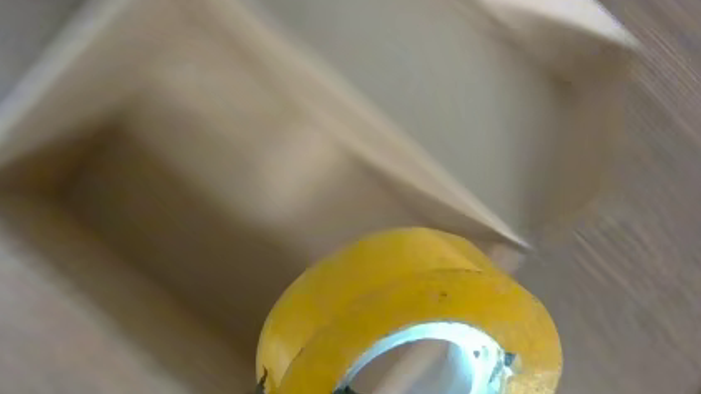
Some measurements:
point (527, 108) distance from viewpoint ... 33.5cm
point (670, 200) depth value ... 34.9cm
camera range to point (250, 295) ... 31.4cm
